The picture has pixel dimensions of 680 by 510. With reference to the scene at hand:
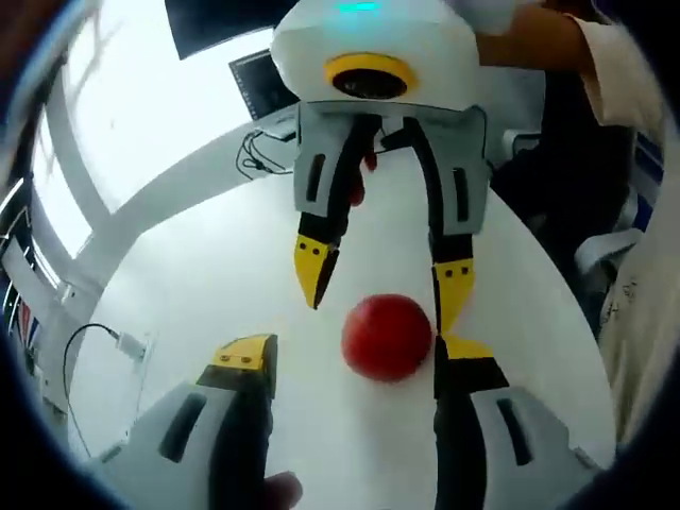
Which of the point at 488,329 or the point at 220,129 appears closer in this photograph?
the point at 488,329

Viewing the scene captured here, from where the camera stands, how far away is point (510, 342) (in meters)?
0.14

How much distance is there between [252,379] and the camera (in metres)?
0.06

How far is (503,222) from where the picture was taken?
0.24 m

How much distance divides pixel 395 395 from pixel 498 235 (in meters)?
0.21

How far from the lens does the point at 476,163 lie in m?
0.09

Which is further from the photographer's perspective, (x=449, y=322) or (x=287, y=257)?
(x=287, y=257)

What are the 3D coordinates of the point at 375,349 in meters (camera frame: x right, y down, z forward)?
(0.019, 0.071, 0.138)

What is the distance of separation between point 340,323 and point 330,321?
0.42 inches

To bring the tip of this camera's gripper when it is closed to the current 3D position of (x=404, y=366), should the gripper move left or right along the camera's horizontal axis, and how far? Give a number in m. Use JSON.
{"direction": "right", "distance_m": 0.042}

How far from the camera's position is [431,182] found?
10.8 cm

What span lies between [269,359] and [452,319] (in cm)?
10.7

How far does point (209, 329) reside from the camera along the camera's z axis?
0.784ft

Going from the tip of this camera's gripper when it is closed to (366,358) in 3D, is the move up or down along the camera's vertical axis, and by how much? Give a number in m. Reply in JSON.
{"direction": "down", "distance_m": 0.029}

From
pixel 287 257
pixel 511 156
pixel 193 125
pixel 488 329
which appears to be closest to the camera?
pixel 488 329

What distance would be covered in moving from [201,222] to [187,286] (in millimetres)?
247

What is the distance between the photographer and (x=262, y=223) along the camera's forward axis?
39.2 cm

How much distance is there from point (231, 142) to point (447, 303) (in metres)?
1.11

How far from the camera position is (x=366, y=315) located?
15.2 cm

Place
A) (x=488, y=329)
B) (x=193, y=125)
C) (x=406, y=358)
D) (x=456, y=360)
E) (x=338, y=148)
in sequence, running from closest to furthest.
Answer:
(x=456, y=360)
(x=338, y=148)
(x=406, y=358)
(x=488, y=329)
(x=193, y=125)

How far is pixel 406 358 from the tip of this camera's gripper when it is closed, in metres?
0.05

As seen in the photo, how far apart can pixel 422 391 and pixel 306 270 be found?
0.13 m

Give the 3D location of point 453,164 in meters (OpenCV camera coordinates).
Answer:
(0.052, -0.039, 0.097)

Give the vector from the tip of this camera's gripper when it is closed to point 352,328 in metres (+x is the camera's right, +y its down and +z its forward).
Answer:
(0.006, 0.011, 0.028)

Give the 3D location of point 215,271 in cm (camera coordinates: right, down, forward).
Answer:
(-22.2, 4.7, 32.7)

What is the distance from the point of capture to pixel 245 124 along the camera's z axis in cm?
84.6
